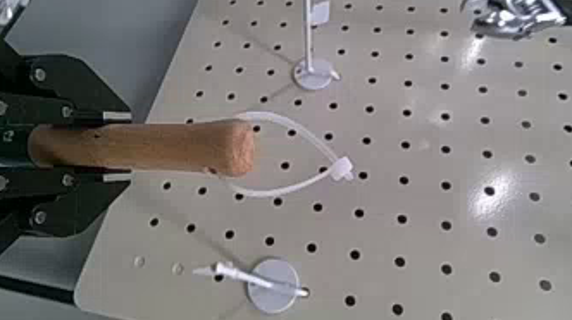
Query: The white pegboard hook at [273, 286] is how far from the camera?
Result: 23.8 centimeters
